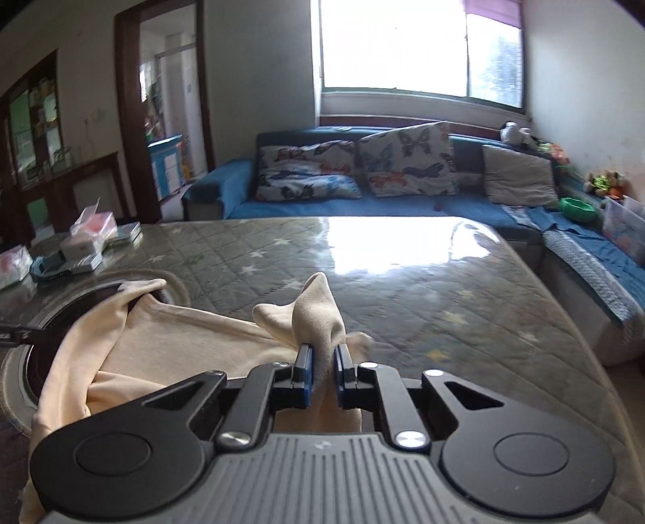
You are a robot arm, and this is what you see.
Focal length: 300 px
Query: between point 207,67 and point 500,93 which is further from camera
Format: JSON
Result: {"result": "point 500,93"}
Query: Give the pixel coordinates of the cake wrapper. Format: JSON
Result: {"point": null}
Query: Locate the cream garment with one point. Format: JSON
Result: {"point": [169, 339]}
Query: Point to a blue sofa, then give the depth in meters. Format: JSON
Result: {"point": [403, 202], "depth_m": 1.5}
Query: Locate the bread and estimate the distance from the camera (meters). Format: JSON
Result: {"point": null, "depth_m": null}
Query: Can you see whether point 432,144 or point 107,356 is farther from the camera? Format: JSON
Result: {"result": "point 432,144"}
